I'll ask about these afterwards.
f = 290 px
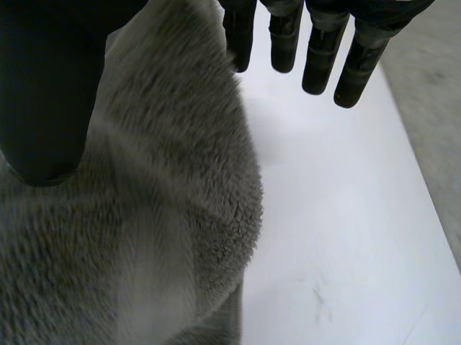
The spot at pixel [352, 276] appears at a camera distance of 30 cm.
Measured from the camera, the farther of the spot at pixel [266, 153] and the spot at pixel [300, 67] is the spot at pixel [300, 67].
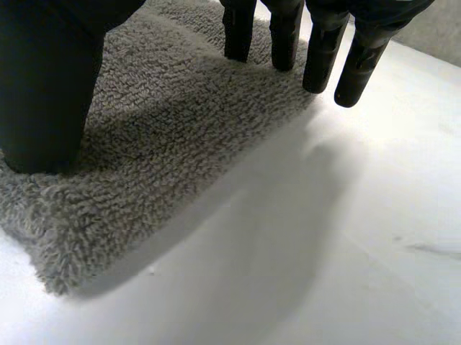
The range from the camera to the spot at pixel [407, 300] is 11 cm.
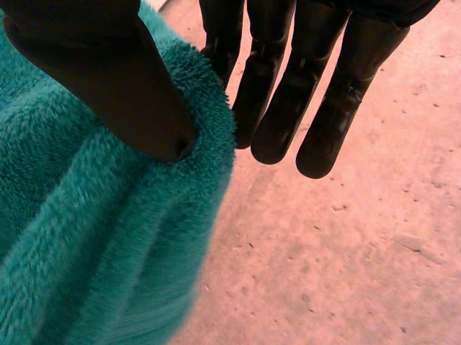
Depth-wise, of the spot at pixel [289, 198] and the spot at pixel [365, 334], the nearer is the spot at pixel [365, 334].
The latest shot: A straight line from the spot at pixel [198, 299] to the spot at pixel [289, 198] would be 25 cm long.
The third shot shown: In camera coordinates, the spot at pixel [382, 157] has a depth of 53 cm.
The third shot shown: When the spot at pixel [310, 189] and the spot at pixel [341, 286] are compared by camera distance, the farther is the spot at pixel [310, 189].
